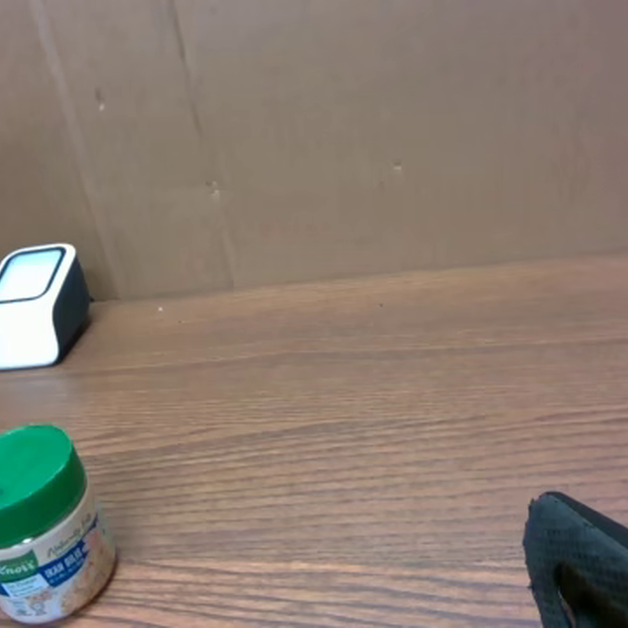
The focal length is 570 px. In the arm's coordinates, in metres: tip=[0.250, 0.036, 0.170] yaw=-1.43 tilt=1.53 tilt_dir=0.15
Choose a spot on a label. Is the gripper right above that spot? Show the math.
Label: at (54, 567)
Where the gripper would land: below the picture
Offset right in the picture ≈ -0.129 m
Offset up in the picture ≈ 0.124 m
Picture right, in the arm's axes = (cos(yaw), sin(yaw)) = (cos(-1.43), sin(-1.43)) = (0.140, -0.990)
Picture up, in the arm's axes = (-sin(yaw), cos(yaw)) = (0.990, 0.140)
Move = offset right · picture right + offset up · picture up = -0.129 · (0.140, -0.990) + 0.124 · (0.990, 0.140) = (0.105, 0.145) m
Goal = tip + move = (0.250, 0.036) + (0.105, 0.145) = (0.355, 0.181) m
Length of the move = √(0.105² + 0.145²) = 0.179 m
Lined up (within 0.02 m)? 0.179 ≥ 0.02, so no
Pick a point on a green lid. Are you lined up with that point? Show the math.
Green lid: at (13, 484)
Where the gripper would land: below the picture
Offset right in the picture ≈ -0.141 m
Offset up in the picture ≈ 0.139 m
Picture right, in the arm's axes = (cos(yaw), sin(yaw)) = (cos(-1.43), sin(-1.43)) = (0.140, -0.990)
Picture up, in the arm's axes = (-sin(yaw), cos(yaw)) = (0.990, 0.140)
Move = offset right · picture right + offset up · picture up = -0.141 · (0.140, -0.990) + 0.139 · (0.990, 0.140) = (0.118, 0.159) m
Goal = tip + move = (0.250, 0.036) + (0.118, 0.159) = (0.368, 0.195) m
Length of the move = √(0.118² + 0.159²) = 0.198 m
Lined up (within 0.02 m)? 0.198 ≥ 0.02, so no
